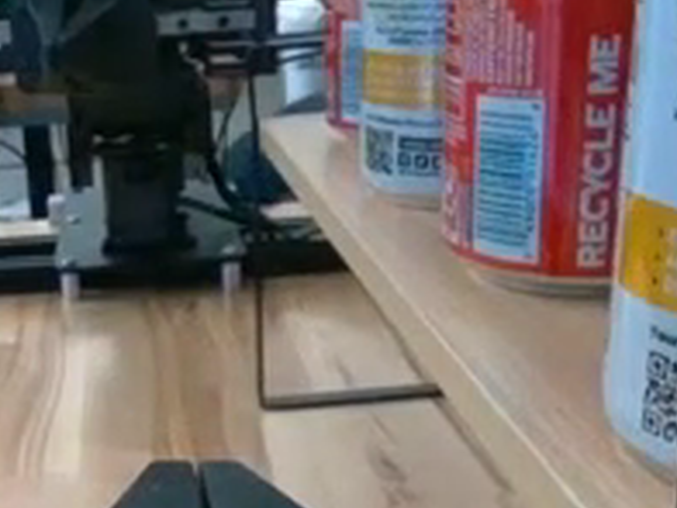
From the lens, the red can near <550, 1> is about 26.6 cm away.
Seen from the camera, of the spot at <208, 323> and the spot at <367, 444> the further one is the spot at <208, 323>.
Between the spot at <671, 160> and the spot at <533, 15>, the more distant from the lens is the spot at <533, 15>.
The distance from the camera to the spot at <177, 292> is 74.4 cm.
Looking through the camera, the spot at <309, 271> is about 77.4 cm away.
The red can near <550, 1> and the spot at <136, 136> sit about 49.8 cm from each other.
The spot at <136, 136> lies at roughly 73.0 cm from the camera.
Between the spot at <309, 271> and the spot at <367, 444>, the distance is 25.1 cm.
